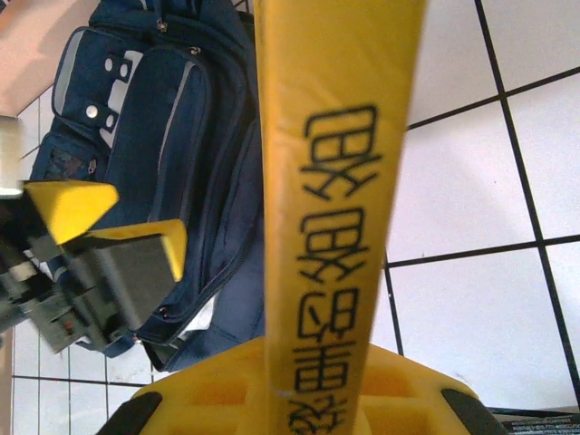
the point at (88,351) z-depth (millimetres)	497
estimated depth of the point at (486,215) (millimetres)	238
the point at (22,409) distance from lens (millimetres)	598
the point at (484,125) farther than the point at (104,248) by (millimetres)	59
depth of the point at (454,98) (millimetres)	255
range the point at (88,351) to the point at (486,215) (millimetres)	523
